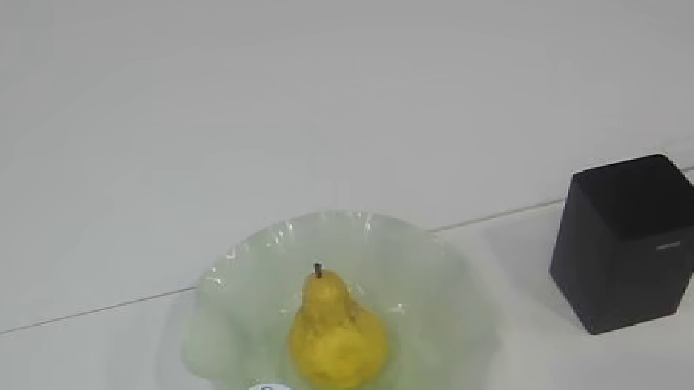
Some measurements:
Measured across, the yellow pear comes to 71 mm.
